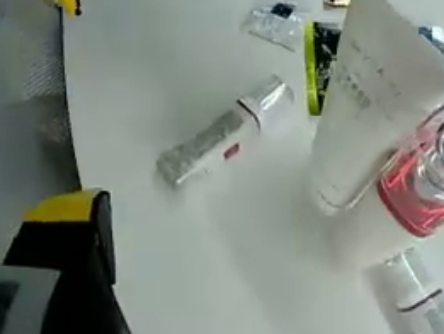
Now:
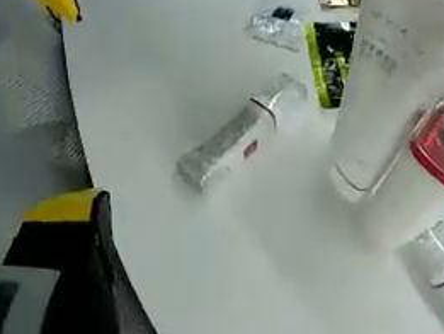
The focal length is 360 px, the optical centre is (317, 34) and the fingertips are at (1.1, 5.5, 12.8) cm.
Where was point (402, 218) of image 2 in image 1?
[373, 242]
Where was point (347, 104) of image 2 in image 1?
[322, 128]
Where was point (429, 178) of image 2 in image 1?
[393, 220]
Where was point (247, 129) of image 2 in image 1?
[229, 133]
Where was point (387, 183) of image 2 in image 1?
[359, 206]
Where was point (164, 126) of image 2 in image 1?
[152, 122]
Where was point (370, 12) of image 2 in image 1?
[349, 42]
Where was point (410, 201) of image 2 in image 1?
[380, 230]
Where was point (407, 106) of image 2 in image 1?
[379, 143]
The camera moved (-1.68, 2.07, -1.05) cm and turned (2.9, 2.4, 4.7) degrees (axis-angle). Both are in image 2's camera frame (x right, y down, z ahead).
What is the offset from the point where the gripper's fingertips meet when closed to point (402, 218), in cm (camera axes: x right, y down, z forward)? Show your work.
In image 1: (373, 242)
Lens distortion: too large to triangulate
Estimated depth ≈ 18.2 cm
Right of the camera ≈ 4.8 cm
Down from the camera ≈ 10.5 cm
From the fingertips = (right, down, depth) - fingertips = (4.8, 10.5, 18.2) - (1.1, 5.5, 12.8) = (3.7, 5.0, 5.4) cm
Between the fingers? no
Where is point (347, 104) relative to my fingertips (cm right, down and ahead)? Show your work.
In image 1: (322, 128)
Lens distortion: small
Corrected for the turn = (322, 128) rotated by (-2.9, -2.4, -4.7) degrees = (315, 148)
Disparity in y = 148 - 104 = 44 px
Pixels from centre = 148 - 34 = 114 px
Depth = (focal length · move down - pixels from centre · move ahead) / disparity = (360 · 2.07 - 114 · (-1.05)) / 44 = (745.2 - (-119.7)) / 44 = 864.9 / 44 = 19.7 cm
Right of the camera = (x - centre x) · depth / focal length = (347 - 317) · 19.7 / 360 = 1.6 cm
Down from the camera = (y - centre y) · depth / focal length = (104 - 34) · 19.7 / 360 = 3.8 cm
From the fingertips = (right, down, depth) - fingertips = (1.6, 3.8, 19.7) - (1.1, 5.5, 12.8) = (0.5, -1.7, 6.9) cm
Between the fingers? no
